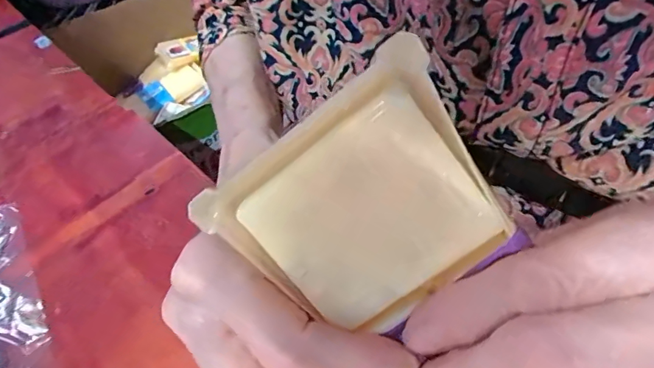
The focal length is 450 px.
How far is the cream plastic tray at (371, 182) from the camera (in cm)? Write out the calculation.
Edge pixels: (201, 230), (425, 47)
True size ≈ 8.5 cm
Size in pixels = √((425 − 201)² + (230 − 47)²) = 289 px
Distance from the camera = focal length × true size ÷ size in pixels = 450 × 8.5 ÷ 289 = 13.2 cm
